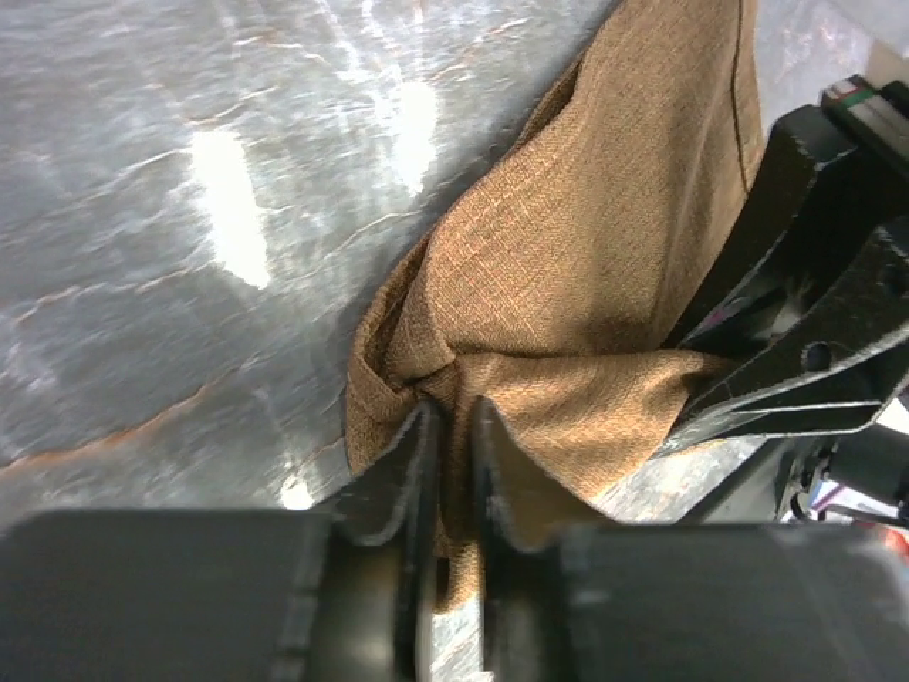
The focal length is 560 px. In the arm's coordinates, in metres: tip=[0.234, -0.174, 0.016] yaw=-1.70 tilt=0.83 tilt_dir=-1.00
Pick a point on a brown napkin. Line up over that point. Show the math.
Brown napkin: at (541, 299)
Where the gripper would land: (432, 399)
Offset right in the picture ~ 0.038 m
Offset up in the picture ~ 0.022 m
Picture right, in the arm's axes = (cos(yaw), sin(yaw)) = (cos(-1.70), sin(-1.70)) = (-0.129, -0.992)
Picture up, in the arm's axes = (-sin(yaw), cos(yaw)) = (0.992, -0.129)
Move = offset right * picture right + offset up * picture up = 0.038 * (-0.129, -0.992) + 0.022 * (0.992, -0.129) = (0.017, -0.041) m
Goal = tip + move = (0.234, -0.174) + (0.017, -0.041) = (0.251, -0.215) m
Length of the move = sqrt(0.017**2 + (-0.041)**2) = 0.044 m
Lined up before moving (within 0.02 m)? 0.044 >= 0.02, so no
